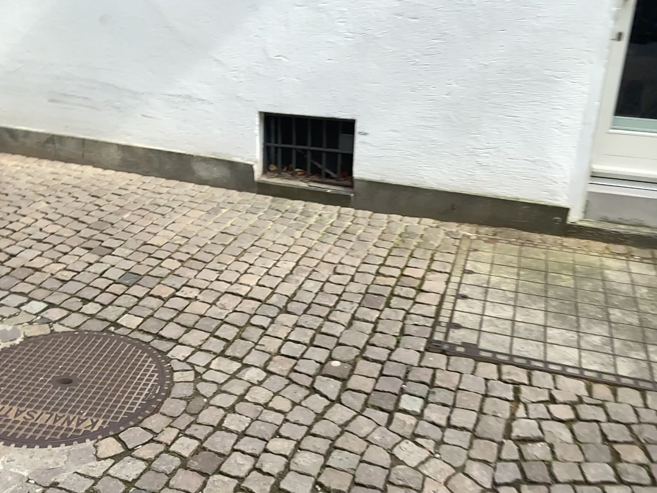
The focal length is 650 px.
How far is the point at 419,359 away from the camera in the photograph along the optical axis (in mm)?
2593

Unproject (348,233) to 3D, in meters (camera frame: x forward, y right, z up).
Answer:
(3.62, 0.11, 0.07)

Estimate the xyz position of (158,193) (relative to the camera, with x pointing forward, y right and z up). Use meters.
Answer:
(3.99, -1.04, 0.32)

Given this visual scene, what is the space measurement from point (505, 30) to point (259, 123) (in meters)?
1.49

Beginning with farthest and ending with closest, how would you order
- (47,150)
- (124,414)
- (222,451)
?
1. (47,150)
2. (124,414)
3. (222,451)

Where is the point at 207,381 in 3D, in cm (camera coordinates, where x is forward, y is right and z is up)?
(242, -45, -50)

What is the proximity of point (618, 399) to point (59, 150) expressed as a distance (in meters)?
3.71

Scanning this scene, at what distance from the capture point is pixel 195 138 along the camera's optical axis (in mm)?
4125

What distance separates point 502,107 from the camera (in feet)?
11.5

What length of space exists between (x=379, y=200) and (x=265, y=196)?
70cm

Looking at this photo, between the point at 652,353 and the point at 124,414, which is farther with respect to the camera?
the point at 652,353

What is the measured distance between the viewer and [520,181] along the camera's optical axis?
361cm

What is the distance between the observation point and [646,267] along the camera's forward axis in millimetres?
3315

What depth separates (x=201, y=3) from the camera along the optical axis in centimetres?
381

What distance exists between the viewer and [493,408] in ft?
7.66

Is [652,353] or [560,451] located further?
[652,353]

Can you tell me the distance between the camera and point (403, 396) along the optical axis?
239 cm

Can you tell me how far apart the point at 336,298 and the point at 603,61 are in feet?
5.97

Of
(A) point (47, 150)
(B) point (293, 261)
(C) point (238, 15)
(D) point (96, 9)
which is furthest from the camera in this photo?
(A) point (47, 150)

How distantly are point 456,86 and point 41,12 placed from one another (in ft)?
8.70

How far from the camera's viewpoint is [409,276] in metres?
3.20

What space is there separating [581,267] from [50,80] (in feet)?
11.4
